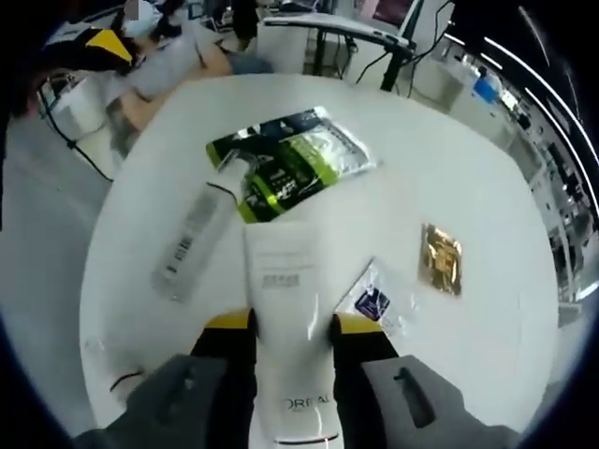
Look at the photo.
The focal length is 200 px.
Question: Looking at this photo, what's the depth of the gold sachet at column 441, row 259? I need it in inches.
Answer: About 6.2 inches

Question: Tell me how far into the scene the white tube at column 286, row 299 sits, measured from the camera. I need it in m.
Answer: About 0.131 metres

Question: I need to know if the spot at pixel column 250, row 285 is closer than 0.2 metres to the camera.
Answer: Yes

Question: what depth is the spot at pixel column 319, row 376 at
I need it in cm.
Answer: About 10.7 centimetres

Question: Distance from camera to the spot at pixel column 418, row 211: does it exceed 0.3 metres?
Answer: No

